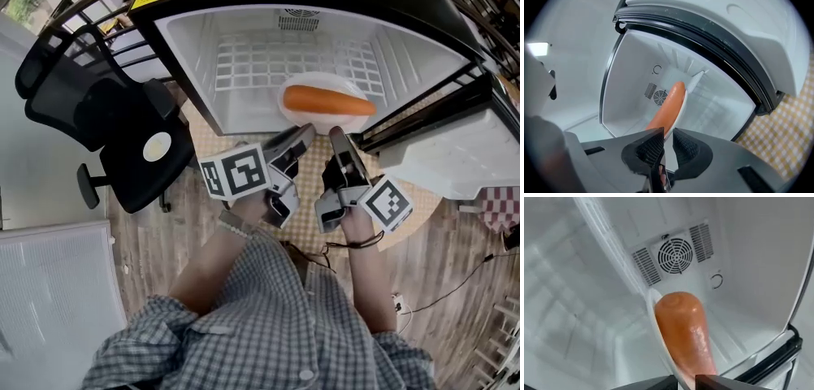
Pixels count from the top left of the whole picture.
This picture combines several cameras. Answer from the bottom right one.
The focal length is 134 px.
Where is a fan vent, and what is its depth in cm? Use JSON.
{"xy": [674, 254], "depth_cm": 28.3}
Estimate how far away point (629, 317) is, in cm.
34.3
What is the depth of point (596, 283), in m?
0.259
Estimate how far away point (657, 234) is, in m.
0.252
